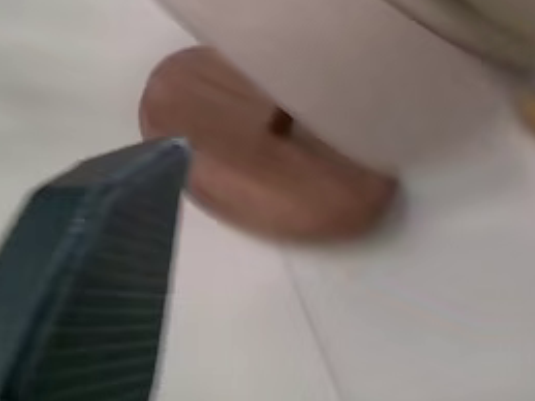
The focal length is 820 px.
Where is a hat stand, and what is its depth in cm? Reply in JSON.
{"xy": [263, 176], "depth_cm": 40.2}
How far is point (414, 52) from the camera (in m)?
0.31
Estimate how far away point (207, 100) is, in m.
0.43
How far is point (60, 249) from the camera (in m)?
0.07
